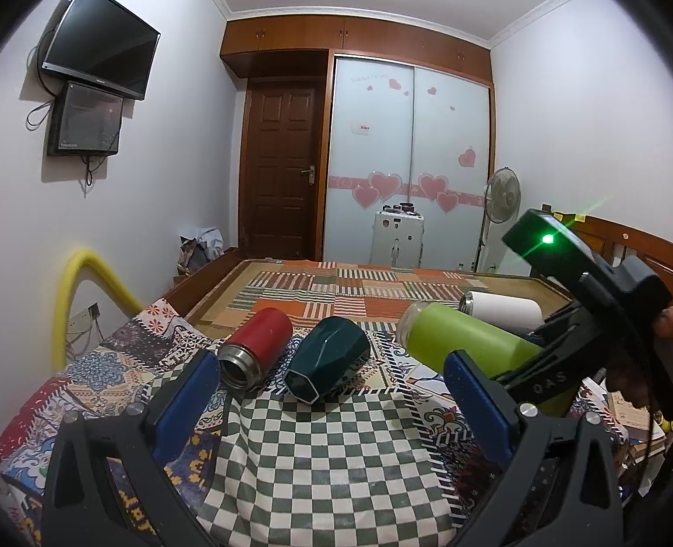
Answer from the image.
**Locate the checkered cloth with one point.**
(323, 453)

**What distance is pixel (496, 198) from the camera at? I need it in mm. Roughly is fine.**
1631 millimeters

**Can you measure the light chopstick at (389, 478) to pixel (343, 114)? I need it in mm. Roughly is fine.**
no light chopstick in view

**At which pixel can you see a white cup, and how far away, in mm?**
(502, 310), 340 millimeters

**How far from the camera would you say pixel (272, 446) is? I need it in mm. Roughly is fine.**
199 millimeters

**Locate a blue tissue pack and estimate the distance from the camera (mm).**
no blue tissue pack visible

